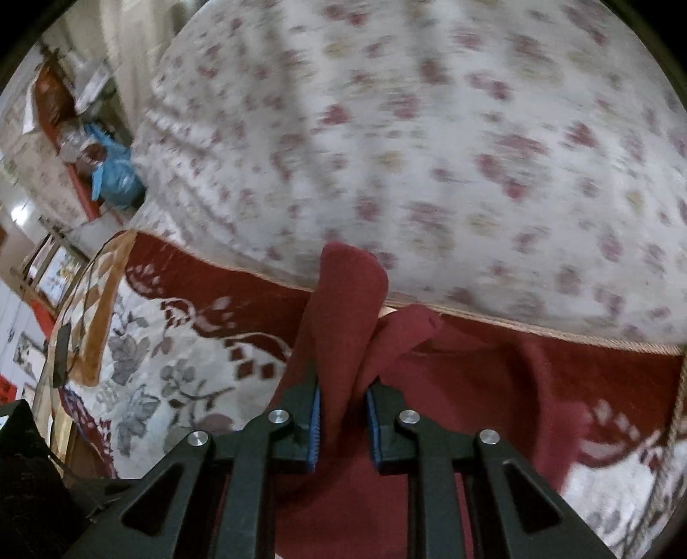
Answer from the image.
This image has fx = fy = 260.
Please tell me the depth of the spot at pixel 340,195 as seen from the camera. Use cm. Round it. The spot at pixel 340,195 sits 28 centimeters from the camera.
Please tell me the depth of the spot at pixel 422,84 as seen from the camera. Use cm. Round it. The spot at pixel 422,84 sits 18 centimeters from the camera.
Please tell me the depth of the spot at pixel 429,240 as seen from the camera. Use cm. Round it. The spot at pixel 429,240 sits 24 centimeters from the camera.
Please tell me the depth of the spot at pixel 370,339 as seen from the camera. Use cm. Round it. The spot at pixel 370,339 sits 11 centimeters from the camera.
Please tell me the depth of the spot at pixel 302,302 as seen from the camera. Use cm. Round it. The spot at pixel 302,302 sits 36 centimeters from the camera.
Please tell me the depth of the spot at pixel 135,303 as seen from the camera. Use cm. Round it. The spot at pixel 135,303 sits 43 centimeters from the camera.
